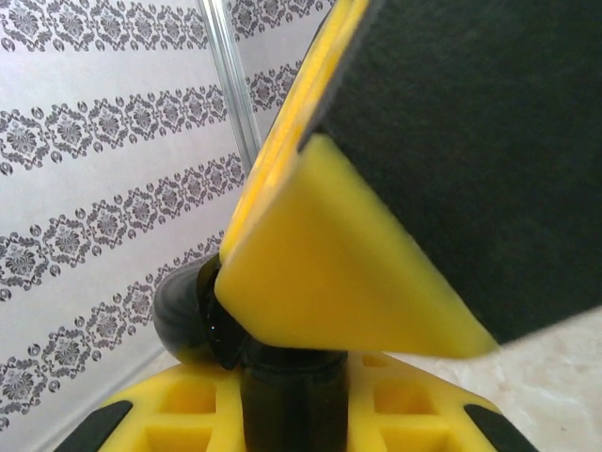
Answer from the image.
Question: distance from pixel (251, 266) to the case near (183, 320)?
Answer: Approximately 0.9 inches

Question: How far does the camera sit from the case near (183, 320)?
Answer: Approximately 2.6 inches

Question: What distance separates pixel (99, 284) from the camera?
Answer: Approximately 20.4 inches

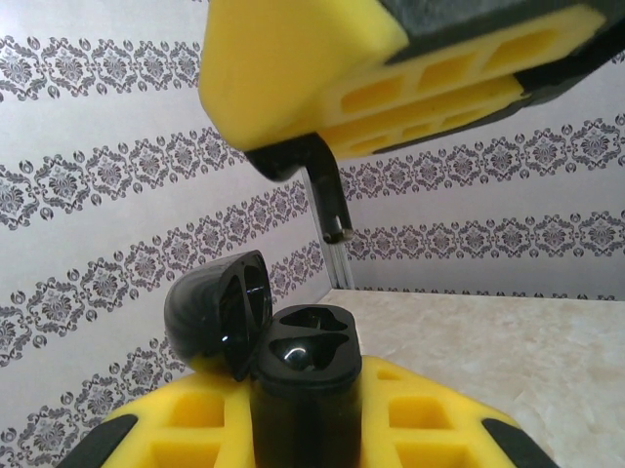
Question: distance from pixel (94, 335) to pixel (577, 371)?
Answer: Approximately 22.3 inches

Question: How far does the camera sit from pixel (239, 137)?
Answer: Approximately 2.7 inches

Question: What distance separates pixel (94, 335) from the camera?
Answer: Approximately 18.8 inches

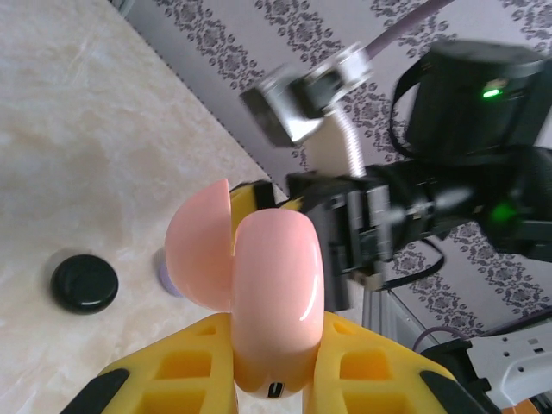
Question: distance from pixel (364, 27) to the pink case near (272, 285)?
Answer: Approximately 23.6 inches

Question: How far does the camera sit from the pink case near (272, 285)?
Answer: Approximately 2.7 inches

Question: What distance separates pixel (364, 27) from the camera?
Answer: Approximately 21.9 inches

